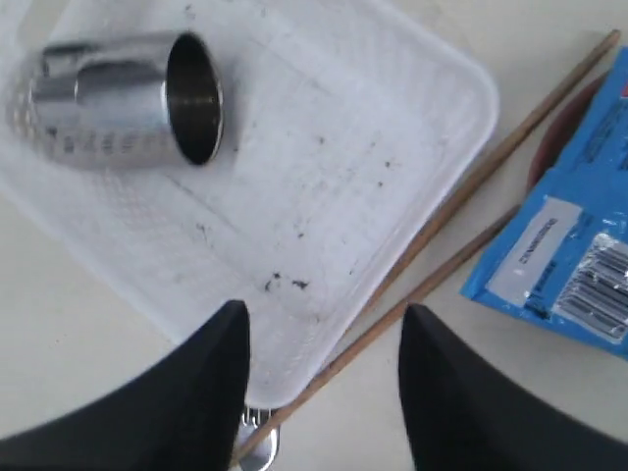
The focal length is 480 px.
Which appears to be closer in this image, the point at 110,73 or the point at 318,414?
the point at 110,73

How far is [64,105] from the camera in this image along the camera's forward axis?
232 mm

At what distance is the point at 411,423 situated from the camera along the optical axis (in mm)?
105

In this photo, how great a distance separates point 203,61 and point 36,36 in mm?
128

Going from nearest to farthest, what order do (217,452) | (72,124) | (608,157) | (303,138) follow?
(217,452), (608,157), (72,124), (303,138)

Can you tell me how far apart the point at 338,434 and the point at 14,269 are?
0.228 metres

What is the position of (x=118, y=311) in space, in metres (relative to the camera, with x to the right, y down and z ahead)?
(-0.119, 0.059, 0.298)

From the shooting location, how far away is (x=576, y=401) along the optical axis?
238 mm

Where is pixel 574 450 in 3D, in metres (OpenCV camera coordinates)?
(0.032, 0.029, 0.060)

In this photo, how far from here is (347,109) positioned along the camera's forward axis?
26.4cm

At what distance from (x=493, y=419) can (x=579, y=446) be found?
0.011 metres

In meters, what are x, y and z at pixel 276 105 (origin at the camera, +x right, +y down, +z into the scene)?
(-0.021, -0.062, 0.273)

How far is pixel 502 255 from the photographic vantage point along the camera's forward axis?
220 millimetres

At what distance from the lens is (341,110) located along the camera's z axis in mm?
265

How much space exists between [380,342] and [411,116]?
0.401 ft

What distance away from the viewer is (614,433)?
0.769 feet

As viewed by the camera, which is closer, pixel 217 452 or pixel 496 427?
pixel 496 427

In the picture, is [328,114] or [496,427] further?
[328,114]

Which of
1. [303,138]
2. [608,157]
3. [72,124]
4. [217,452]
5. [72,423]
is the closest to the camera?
[72,423]

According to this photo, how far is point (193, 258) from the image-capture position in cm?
27.7

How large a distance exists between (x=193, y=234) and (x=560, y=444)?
0.806 feet

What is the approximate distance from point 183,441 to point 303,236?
20.7 centimetres

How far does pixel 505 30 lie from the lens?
0.810 feet
